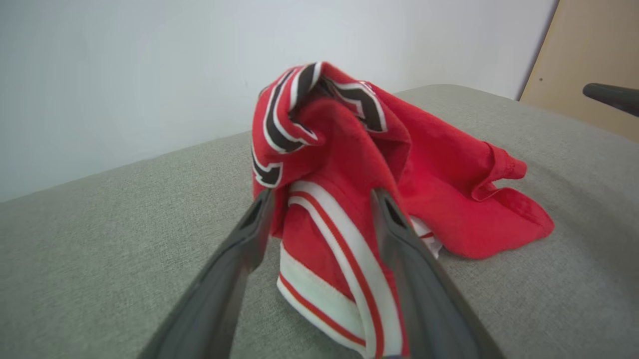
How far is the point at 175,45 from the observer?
38.8cm

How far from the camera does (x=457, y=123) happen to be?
409 mm

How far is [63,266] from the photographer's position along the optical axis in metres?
0.167

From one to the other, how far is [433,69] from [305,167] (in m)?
0.785

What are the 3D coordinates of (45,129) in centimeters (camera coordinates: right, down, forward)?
(-40.4, -6.6, 34.3)

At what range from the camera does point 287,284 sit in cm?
13.3

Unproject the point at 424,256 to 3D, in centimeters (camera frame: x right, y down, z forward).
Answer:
(3.1, 2.4, 7.1)

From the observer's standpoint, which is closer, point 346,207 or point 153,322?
point 346,207

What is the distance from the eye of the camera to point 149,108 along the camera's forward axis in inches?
15.97

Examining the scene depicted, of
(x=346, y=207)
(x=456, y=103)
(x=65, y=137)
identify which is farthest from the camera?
(x=456, y=103)

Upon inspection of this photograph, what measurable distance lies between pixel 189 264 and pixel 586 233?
0.336 m

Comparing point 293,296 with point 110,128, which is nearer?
point 293,296

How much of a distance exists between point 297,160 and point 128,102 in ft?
1.377

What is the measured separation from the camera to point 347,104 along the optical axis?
104mm

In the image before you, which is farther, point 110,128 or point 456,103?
point 456,103

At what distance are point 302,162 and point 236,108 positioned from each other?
0.420 meters

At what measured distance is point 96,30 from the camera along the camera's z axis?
32.9 cm

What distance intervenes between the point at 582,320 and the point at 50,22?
0.628 metres

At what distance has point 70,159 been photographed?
0.375 meters

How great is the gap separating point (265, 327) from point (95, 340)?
95 millimetres

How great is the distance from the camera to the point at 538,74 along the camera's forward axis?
1041 millimetres

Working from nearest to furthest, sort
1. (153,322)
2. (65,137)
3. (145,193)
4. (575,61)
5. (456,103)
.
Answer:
(153,322), (145,193), (65,137), (456,103), (575,61)

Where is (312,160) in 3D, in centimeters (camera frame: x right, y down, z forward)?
(-0.2, -0.6, 11.6)
